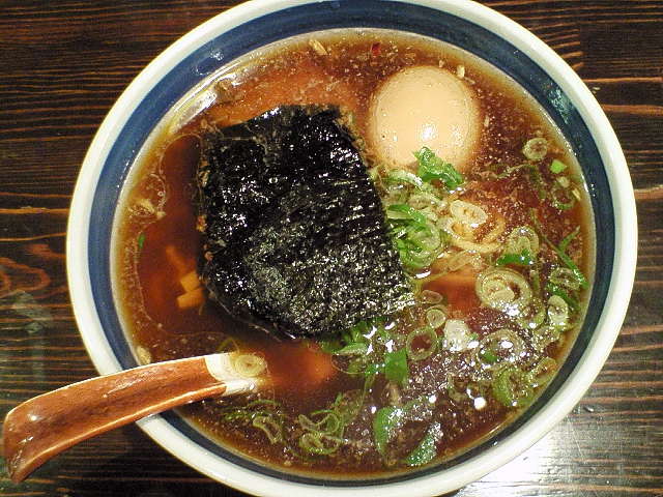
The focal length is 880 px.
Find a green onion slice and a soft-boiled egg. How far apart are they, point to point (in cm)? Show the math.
Green onion slice: pixel (437, 169), depth ≈ 33.8 cm
Soft-boiled egg: pixel (424, 117), depth ≈ 34.7 cm
Difference across the image ≈ 2.2 cm
Depth difference = 34.7 − 33.8 = 0.9 cm
Total distance = √(difference across the image² + depth difference²) = √(2.2² + 0.9²) = 2.4 cm
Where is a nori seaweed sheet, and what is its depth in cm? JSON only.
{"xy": [294, 226], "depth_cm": 31.6}
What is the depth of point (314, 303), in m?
0.312
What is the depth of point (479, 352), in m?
0.323
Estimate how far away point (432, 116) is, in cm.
34.7
